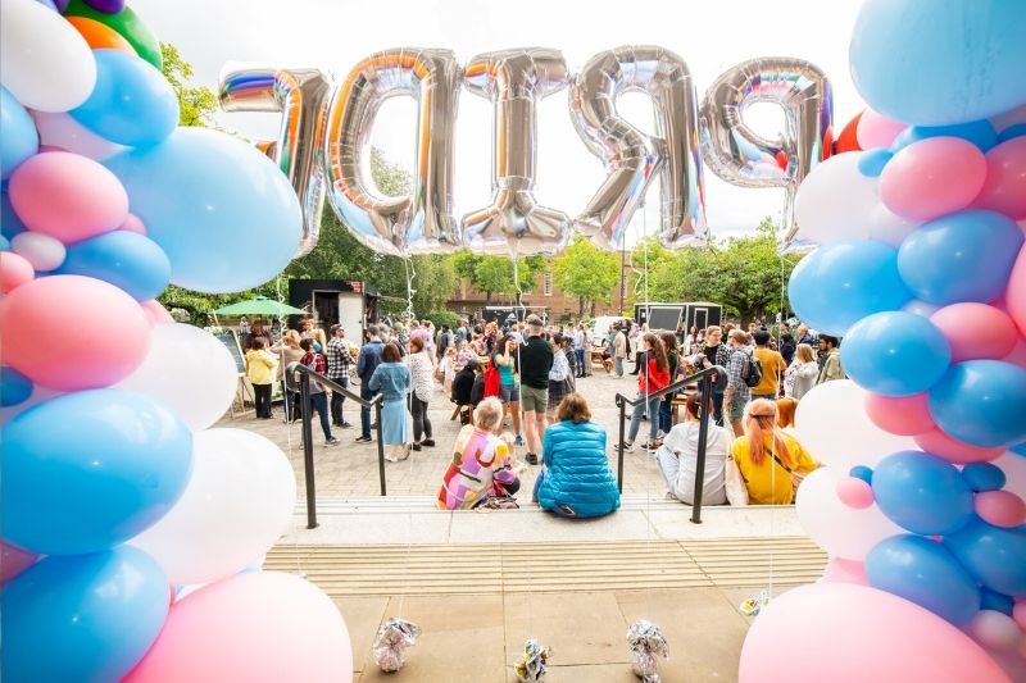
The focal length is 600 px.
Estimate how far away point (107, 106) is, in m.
1.196
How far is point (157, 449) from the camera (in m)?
1.103
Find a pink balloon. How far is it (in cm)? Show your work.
Location: (67, 196)
Edge pixels: (10, 183), (127, 209)
Apparent size = √((127 − 10)² + (209 − 183)²) = 120 px
True size ≈ 22.7 cm
Distance from the camera = focal length × true size ÷ apparent size = 600 × 22.7 ÷ 120 = 113.5 cm
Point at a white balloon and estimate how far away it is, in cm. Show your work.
Location: (223, 508)
Edge pixels: (168, 579), (275, 445)
Apparent size = √((275 − 168)² + (579 − 445)²) = 171 px
True size ≈ 39.2 cm
Distance from the camera = focal length × true size ÷ apparent size = 600 × 39.2 ÷ 171 = 137.5 cm
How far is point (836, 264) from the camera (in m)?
1.510
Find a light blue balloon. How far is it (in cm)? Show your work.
Location: (213, 208)
Edge pixels: (126, 151), (287, 264)
Apparent size = √((287 − 126)² + (264 − 151)²) = 197 px
True size ≈ 44.4 cm
Distance from the camera = focal length × true size ÷ apparent size = 600 × 44.4 ÷ 197 = 135.2 cm
